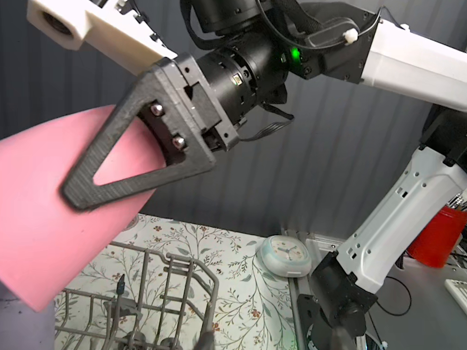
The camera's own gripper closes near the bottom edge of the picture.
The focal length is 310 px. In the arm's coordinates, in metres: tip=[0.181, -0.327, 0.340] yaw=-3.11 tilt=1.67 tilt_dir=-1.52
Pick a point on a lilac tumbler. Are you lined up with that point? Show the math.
Lilac tumbler: pixel (8, 348)
Going straight down, the gripper lands: below the picture
Error right in the picture: about -0.203 m
Error up in the picture: about 0.150 m
Picture right, in the arm's axes = (cos(yaw), sin(yaw)) = (cos(-3.11), sin(-3.11)) = (-1.000, -0.032)
Picture up, in the arm's axes = (-sin(yaw), cos(yaw)) = (0.032, -1.000)
Move = error right * picture right + error up * picture up = -0.203 * (-1.000, -0.032) + 0.150 * (0.032, -1.000) = (0.208, -0.144) m
Target = tip + move = (0.181, -0.327) + (0.208, -0.144) = (0.389, -0.471) m
Distance to move = sqrt(0.208^2 + (-0.144)^2) = 0.253 m
Lined up (within 0.02 m)? 0.253 >= 0.02, so no
